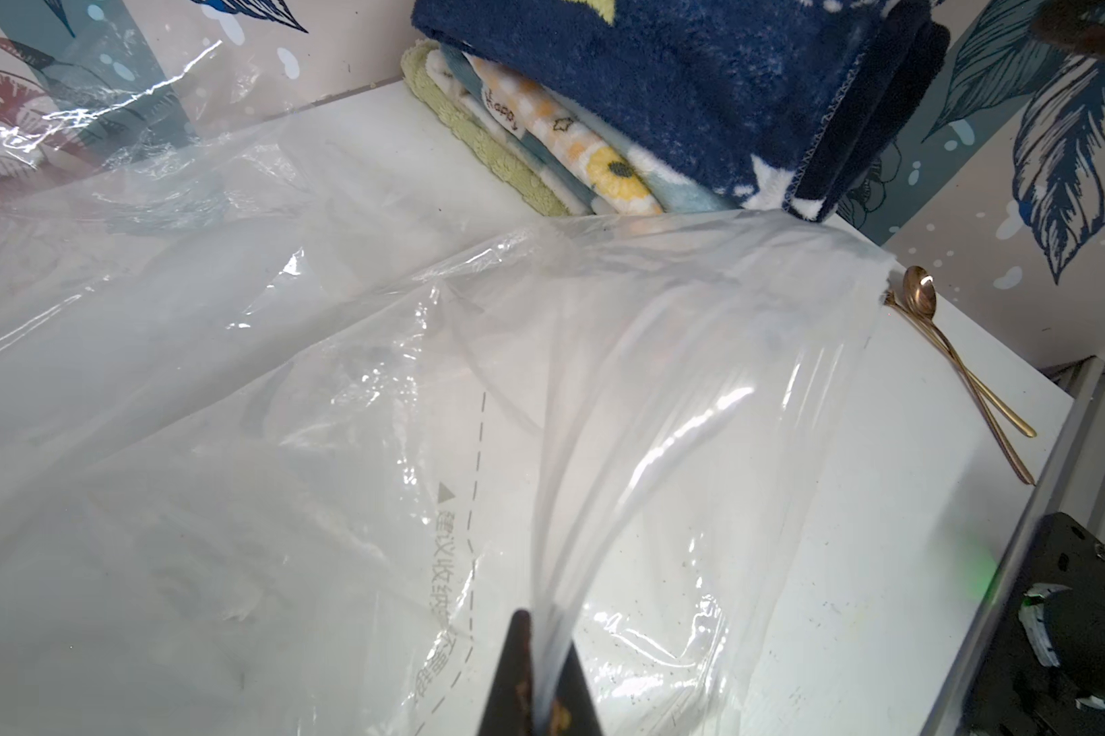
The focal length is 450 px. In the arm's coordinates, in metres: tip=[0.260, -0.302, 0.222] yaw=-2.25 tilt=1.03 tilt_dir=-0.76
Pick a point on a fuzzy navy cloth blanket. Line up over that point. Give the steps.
Fuzzy navy cloth blanket: at (766, 79)
Where the gripper would land: (482, 653)
Offset right in the picture ~ 0.148 m
Offset up in the picture ~ 0.281 m
Picture right, in the arm's axes = (cos(yaw), sin(yaw)) = (cos(-2.25), sin(-2.25)) = (-0.628, -0.778)
Picture up, in the arm's axes = (-sin(yaw), cos(yaw)) = (0.778, -0.628)
Move = offset right * picture right + offset up * picture up = 0.148 * (-0.628, -0.778) + 0.281 * (0.778, -0.628) = (0.126, -0.292) m
New position = tip + move = (0.260, -0.302) + (0.126, -0.292) = (0.386, -0.594) m
Distance to move = sqrt(0.126**2 + (-0.292)**2) = 0.318 m
Lined up before the move (within 0.02 m)? 0.318 >= 0.02, so no
